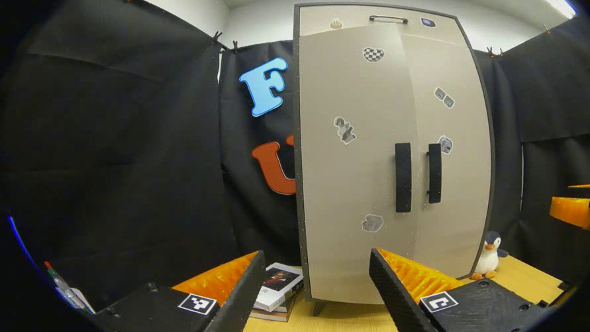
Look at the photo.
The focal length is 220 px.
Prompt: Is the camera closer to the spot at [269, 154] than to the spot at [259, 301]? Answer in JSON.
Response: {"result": false}

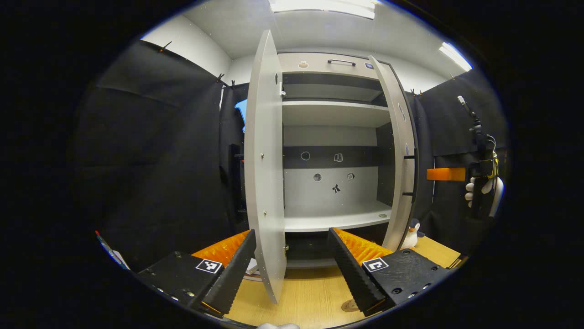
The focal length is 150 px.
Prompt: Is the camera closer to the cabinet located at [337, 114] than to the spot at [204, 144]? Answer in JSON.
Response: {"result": true}

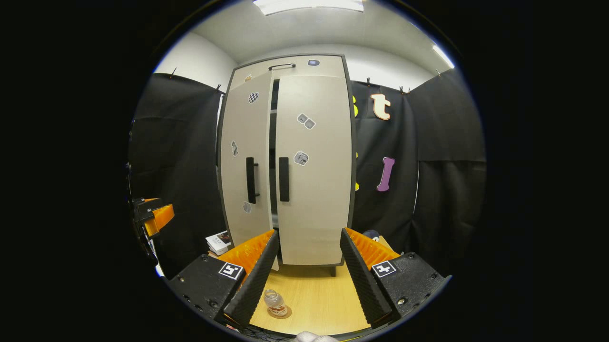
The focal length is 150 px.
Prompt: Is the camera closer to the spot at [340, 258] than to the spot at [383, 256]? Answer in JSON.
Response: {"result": false}

